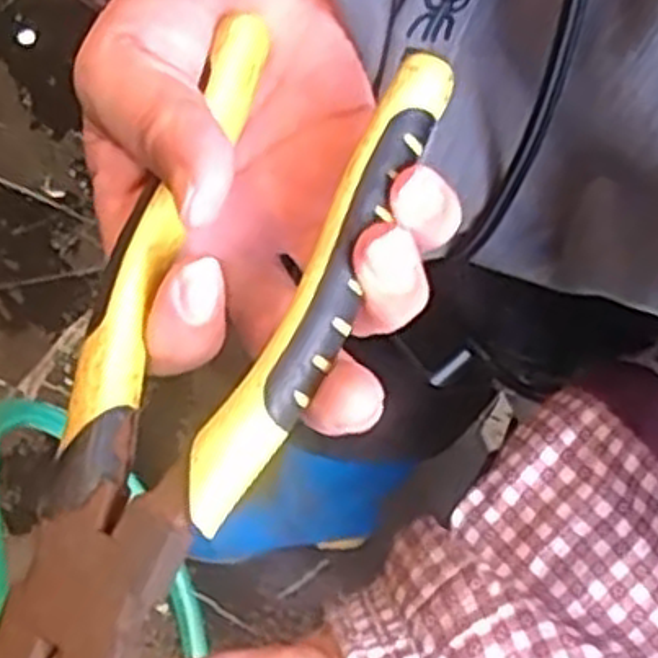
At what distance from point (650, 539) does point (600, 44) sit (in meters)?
0.130

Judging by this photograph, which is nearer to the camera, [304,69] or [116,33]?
[116,33]

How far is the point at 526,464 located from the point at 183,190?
143mm

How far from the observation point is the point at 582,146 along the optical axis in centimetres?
28.4

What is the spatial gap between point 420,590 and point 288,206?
0.113 m

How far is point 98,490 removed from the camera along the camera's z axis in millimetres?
226

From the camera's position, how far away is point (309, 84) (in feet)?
0.860

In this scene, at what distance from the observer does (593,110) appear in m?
0.257

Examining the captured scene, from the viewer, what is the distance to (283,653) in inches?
11.21

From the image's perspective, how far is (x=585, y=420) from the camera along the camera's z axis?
0.300 metres

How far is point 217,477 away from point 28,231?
1.235m

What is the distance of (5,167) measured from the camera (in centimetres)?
146.1

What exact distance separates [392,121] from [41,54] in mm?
1472

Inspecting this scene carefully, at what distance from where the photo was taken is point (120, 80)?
0.234 m

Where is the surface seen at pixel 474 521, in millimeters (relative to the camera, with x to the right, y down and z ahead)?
(43, 57, 304)

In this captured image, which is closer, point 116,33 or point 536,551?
point 116,33

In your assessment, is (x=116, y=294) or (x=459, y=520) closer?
(x=116, y=294)

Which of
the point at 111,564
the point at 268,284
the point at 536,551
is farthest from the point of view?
the point at 536,551

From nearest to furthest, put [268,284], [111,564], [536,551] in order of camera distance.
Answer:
[111,564], [268,284], [536,551]

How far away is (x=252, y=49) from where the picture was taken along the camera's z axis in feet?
0.830

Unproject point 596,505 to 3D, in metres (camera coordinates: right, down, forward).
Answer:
(0.075, 0.049, 0.290)

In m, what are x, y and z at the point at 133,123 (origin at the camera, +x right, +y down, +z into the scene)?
(-0.045, -0.047, 0.230)

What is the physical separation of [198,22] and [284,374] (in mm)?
93
